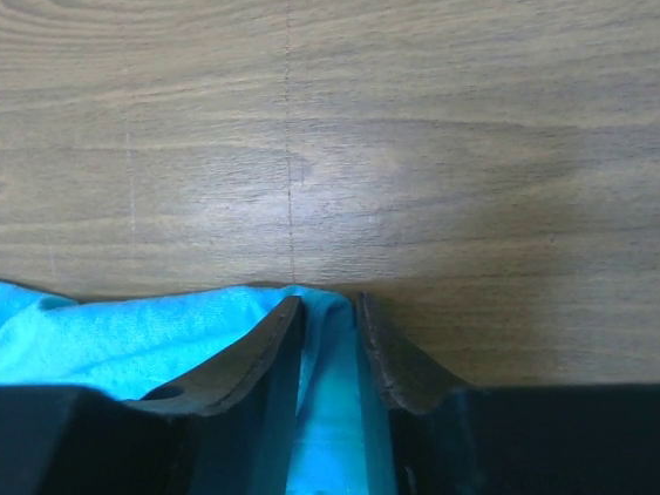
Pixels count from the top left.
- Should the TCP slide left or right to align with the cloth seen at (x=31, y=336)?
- Left.
